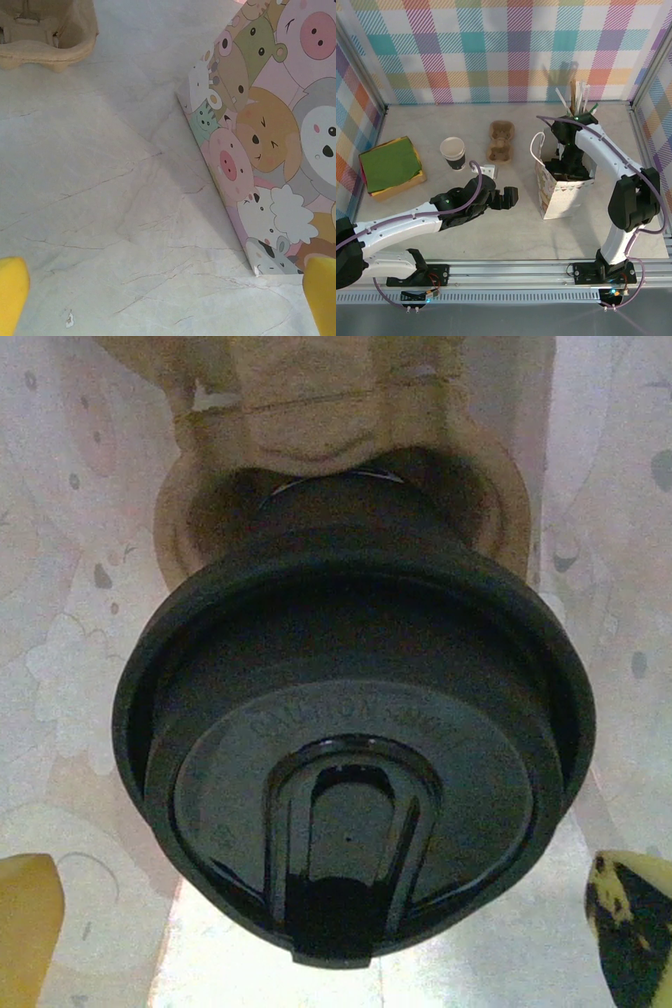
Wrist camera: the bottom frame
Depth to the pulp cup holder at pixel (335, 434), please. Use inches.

5.3 in

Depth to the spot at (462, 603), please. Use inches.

3.8 in

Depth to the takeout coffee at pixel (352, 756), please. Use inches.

3.4 in

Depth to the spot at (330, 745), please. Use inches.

3.4 in

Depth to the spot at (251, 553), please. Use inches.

3.6 in

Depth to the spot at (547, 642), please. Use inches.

3.8 in

